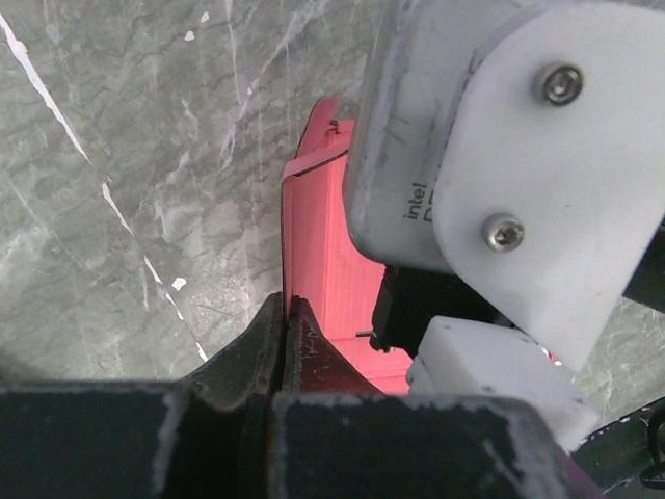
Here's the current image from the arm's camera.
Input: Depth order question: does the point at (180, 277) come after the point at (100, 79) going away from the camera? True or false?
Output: True.
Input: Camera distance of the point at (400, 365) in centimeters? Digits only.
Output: 28.1
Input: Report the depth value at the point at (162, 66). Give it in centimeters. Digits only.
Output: 20.2
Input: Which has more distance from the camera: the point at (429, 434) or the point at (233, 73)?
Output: point at (233, 73)
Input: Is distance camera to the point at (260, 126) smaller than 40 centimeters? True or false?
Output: True.
